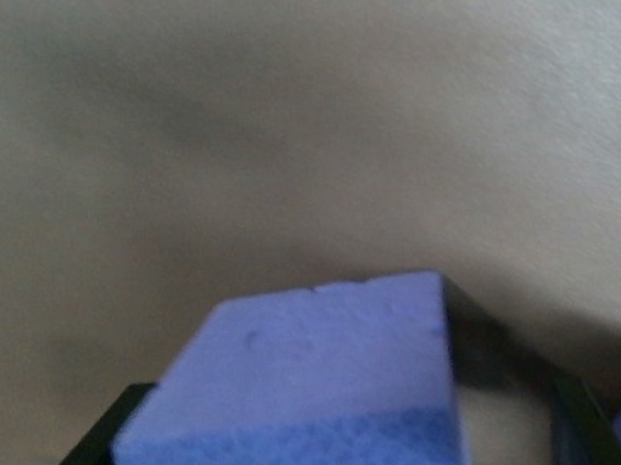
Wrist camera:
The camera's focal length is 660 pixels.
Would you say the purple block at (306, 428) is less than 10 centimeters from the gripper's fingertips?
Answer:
Yes.
